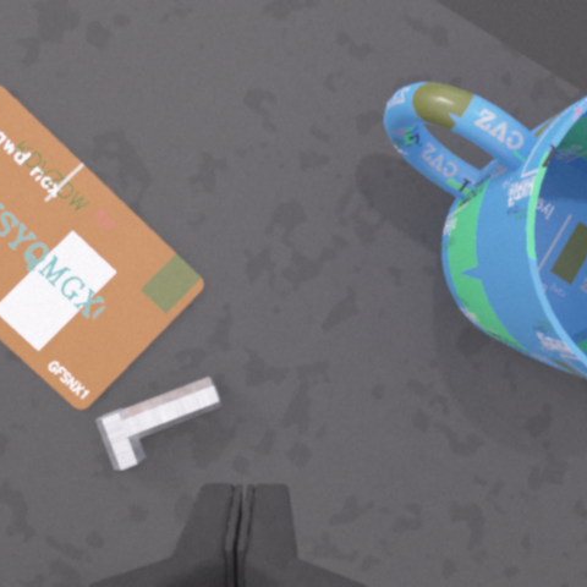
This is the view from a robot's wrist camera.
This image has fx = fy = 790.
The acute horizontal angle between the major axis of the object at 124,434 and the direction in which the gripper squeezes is 20°.
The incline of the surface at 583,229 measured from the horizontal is 0°.
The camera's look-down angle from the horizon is 82°.
